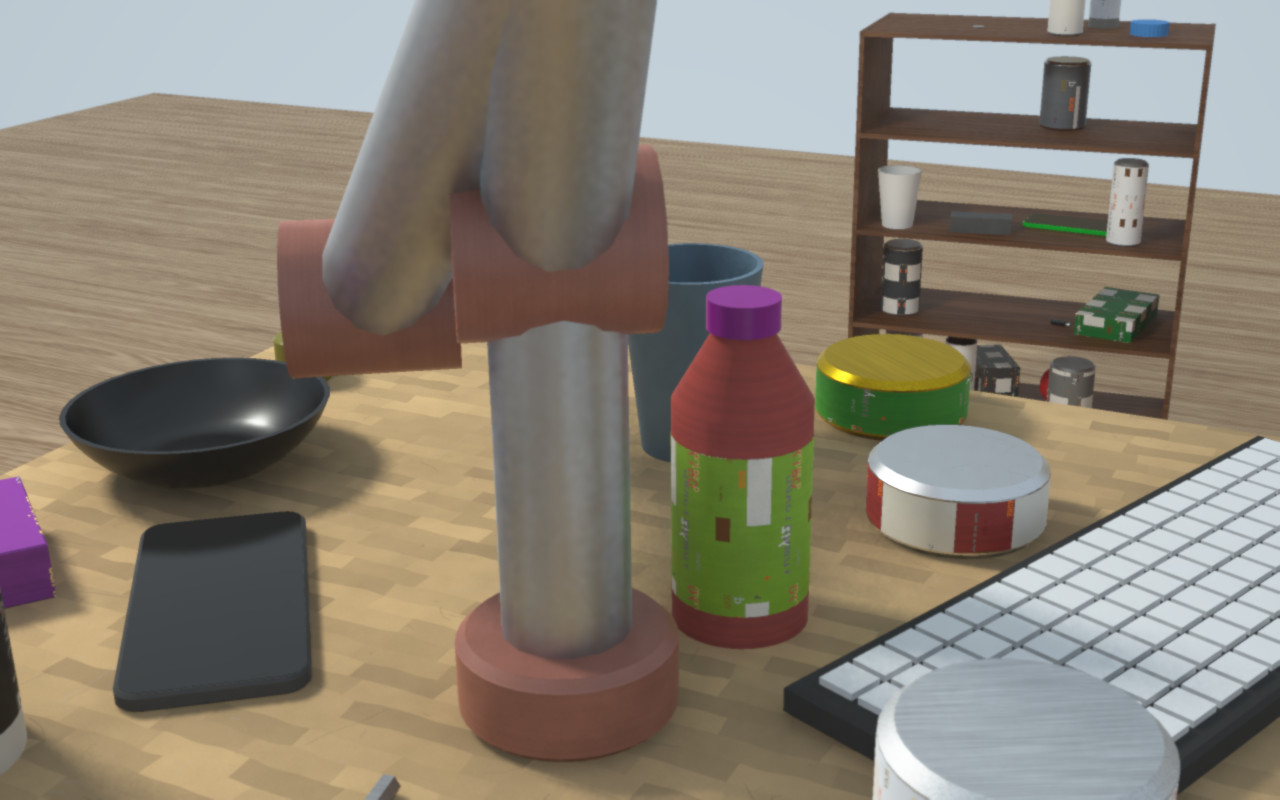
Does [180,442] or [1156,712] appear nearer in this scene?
[1156,712]

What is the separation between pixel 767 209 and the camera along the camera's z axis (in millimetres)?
4681

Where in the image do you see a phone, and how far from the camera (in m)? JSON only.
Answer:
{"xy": [216, 613], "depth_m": 0.656}

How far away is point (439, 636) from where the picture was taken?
652 millimetres

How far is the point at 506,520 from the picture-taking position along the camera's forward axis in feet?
1.83

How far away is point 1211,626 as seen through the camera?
2.029ft

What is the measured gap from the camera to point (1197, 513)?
2.343ft

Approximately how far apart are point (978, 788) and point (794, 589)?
0.27 meters

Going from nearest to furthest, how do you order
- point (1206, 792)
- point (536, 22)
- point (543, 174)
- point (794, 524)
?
point (536, 22), point (543, 174), point (1206, 792), point (794, 524)

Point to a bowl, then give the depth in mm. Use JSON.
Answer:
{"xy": [195, 420], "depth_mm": 859}

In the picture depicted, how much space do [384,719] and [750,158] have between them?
15.933 feet

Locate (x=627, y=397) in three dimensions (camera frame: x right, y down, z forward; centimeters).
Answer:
(-0.4, -0.1, 55.2)

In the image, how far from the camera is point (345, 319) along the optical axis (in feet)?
2.01

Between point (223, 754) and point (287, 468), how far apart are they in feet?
0.86

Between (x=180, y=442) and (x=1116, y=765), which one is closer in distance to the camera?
(x=1116, y=765)

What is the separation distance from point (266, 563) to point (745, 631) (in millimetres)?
221

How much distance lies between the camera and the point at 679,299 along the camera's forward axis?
0.77 metres

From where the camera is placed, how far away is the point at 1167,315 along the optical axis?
104.66 inches

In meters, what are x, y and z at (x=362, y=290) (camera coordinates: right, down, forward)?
(-0.105, -0.041, 0.586)
